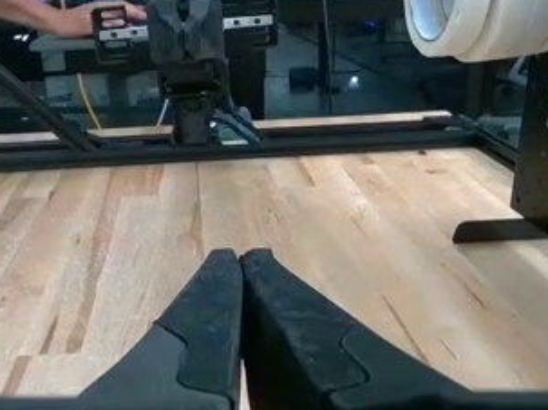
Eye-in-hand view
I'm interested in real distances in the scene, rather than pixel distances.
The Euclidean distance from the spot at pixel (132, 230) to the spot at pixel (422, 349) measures 288 mm.
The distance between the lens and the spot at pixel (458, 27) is 395 mm.
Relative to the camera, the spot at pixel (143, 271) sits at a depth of 485 mm.
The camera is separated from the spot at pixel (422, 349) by 400 mm.
